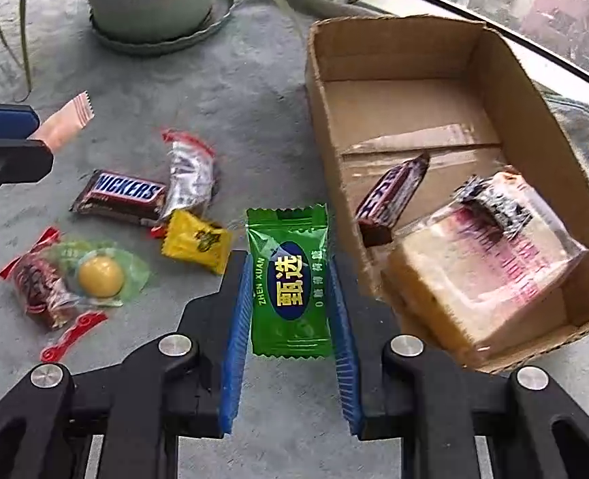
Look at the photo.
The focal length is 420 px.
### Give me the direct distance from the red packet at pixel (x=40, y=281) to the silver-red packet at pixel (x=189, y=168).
11.8 centimetres

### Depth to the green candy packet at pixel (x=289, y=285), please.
12.5 centimetres

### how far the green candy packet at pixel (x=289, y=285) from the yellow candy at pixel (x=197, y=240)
13.4 centimetres

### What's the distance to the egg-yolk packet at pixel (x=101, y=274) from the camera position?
24.2 centimetres

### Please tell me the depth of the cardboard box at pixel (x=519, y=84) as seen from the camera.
28.6 centimetres

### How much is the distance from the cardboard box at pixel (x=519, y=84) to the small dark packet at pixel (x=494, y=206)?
12.6 centimetres

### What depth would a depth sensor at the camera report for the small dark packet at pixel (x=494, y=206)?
23.9 centimetres

